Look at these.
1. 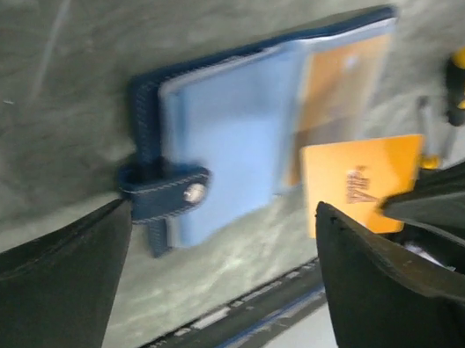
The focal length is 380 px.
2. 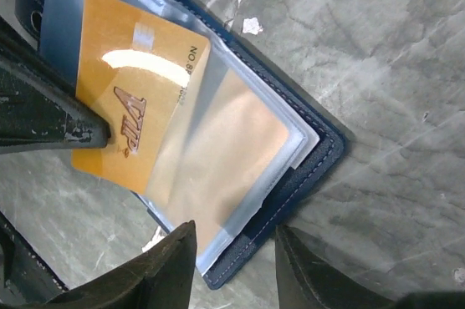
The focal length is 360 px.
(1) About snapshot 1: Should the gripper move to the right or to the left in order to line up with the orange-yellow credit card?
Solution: Right.
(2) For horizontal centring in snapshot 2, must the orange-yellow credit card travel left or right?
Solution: Right.
